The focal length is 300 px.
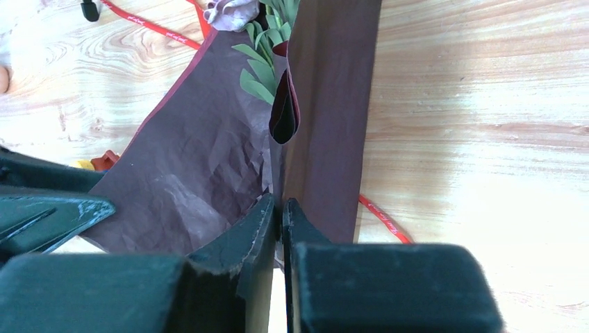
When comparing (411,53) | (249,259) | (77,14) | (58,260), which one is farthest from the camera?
(77,14)

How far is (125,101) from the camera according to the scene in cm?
36.4

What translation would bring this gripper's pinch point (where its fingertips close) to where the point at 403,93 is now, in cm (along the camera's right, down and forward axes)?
(8.7, -7.0, 6.5)

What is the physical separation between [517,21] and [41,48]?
59.5 cm

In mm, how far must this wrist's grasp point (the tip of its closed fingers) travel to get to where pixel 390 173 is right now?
109

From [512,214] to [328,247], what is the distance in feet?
0.681

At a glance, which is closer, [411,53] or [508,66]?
[508,66]

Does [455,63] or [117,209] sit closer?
[455,63]

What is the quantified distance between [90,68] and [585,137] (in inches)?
19.85

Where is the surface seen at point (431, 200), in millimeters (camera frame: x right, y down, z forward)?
(99, 26, 210)

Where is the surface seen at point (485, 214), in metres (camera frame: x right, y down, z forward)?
(0.129, 0.033, 0.195)

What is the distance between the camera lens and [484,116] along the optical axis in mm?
192

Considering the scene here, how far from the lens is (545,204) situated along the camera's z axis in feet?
0.593

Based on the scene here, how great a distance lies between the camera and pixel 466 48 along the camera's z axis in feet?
0.639

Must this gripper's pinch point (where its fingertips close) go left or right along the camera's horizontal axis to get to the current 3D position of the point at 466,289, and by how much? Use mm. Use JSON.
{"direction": "right", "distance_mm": 24}

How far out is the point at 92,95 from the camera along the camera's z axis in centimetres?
39.5

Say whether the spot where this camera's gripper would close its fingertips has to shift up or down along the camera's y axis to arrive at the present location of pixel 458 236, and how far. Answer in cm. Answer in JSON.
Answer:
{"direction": "down", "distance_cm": 3.2}

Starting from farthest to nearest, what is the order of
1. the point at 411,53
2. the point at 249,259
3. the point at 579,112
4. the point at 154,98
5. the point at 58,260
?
the point at 154,98
the point at 411,53
the point at 579,112
the point at 249,259
the point at 58,260

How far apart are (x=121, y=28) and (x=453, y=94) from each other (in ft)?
1.219

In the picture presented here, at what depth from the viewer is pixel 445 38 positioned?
7.86 inches

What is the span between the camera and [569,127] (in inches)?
6.83

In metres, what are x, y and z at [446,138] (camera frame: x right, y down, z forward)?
(0.107, -0.018, 0.204)

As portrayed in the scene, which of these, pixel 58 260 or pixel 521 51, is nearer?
pixel 58 260

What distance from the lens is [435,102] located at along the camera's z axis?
0.673 feet

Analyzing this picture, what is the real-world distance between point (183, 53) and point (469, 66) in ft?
0.871

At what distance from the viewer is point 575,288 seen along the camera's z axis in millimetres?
177

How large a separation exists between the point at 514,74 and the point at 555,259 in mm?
116
